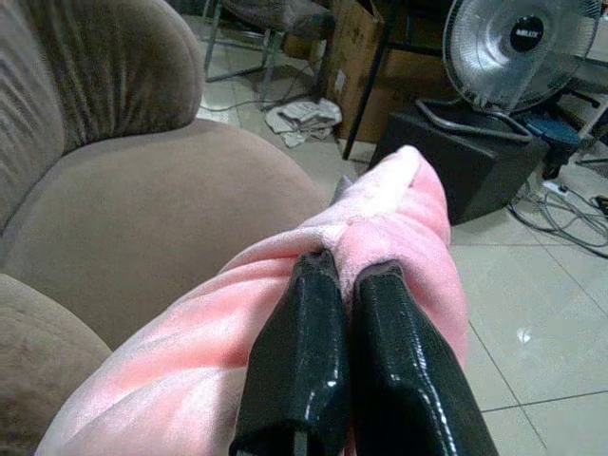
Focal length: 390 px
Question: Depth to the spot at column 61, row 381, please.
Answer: Approx. 244 mm

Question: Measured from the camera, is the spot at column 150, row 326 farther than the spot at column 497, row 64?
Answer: No

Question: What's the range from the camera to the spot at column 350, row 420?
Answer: Approx. 63 mm

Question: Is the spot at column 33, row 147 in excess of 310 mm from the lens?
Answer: Yes

